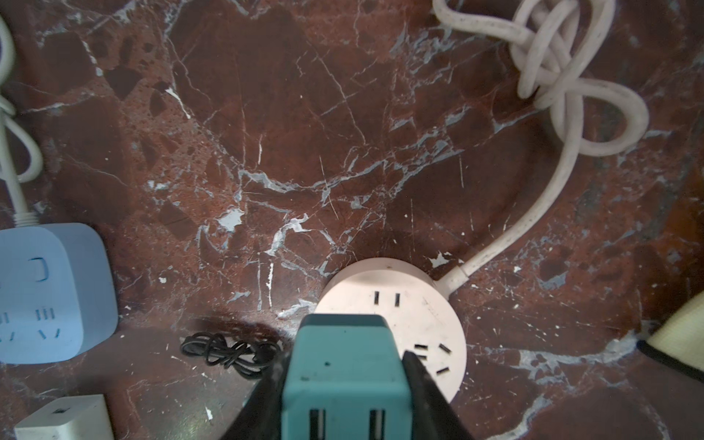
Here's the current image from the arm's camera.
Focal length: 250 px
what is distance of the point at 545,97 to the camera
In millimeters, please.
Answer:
133 mm from the camera.
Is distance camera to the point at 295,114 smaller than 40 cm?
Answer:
Yes
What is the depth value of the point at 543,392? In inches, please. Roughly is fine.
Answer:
About 7 in from the camera.
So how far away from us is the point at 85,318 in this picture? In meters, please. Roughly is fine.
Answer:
I'd say 0.18 m.
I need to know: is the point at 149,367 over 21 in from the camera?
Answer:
No
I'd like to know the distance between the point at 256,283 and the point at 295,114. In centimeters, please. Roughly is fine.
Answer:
It comes to 12 cm.
